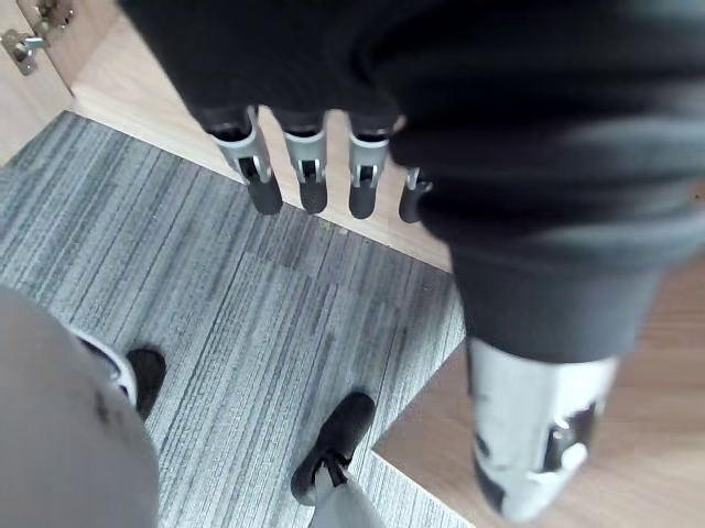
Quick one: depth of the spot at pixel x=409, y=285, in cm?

68.3 cm

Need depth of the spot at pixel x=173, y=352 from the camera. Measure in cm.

51.3 cm

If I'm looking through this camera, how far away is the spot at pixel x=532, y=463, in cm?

7.4 cm

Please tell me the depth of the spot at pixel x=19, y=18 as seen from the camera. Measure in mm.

343 mm

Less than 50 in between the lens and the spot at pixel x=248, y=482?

yes

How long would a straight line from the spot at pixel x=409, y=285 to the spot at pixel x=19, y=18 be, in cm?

65.1 cm

